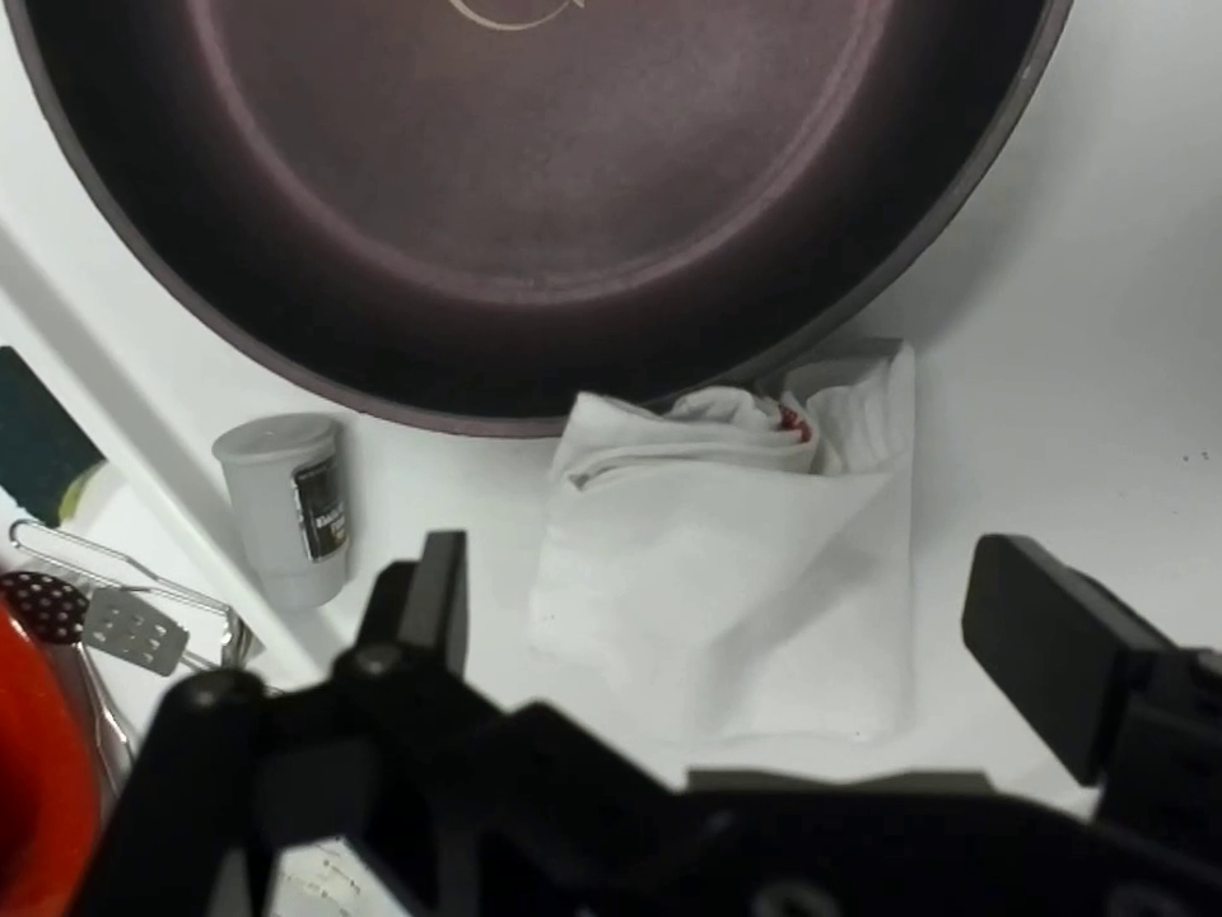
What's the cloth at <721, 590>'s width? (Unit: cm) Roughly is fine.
approximately 13 cm
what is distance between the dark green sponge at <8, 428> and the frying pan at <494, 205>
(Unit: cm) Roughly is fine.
approximately 22 cm
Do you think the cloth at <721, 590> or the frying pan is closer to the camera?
the cloth
